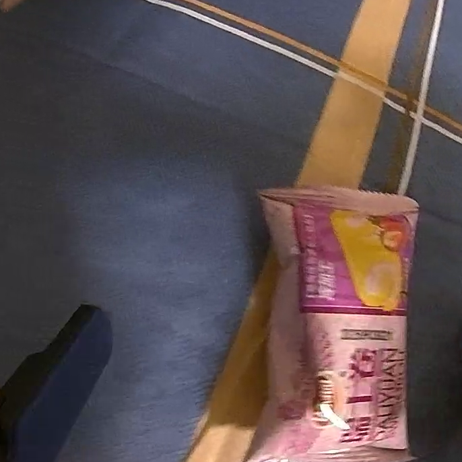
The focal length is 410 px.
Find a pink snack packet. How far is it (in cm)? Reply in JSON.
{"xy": [343, 246], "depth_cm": 13.2}
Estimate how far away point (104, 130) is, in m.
0.16
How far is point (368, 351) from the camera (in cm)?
12.3
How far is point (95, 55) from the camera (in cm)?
17.3
